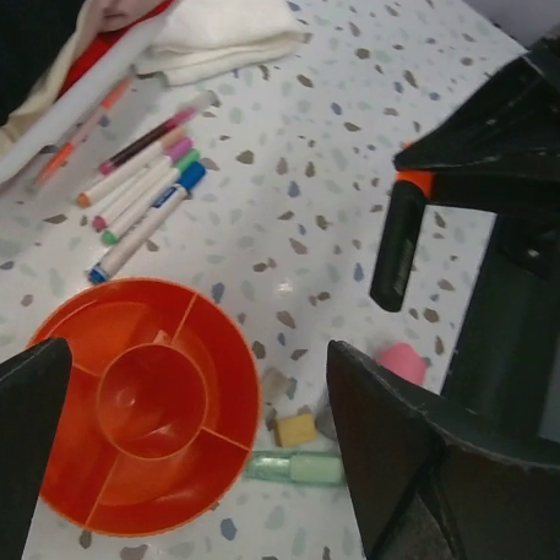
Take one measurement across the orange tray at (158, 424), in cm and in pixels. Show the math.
Real size ≈ 14.9 cm
Edges: (139, 278), (156, 532)
Apparent size = √((156 - 139)² + (532 - 278)²) = 255 px
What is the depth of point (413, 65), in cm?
58.2
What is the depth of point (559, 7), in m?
0.66
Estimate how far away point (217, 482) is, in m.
0.29
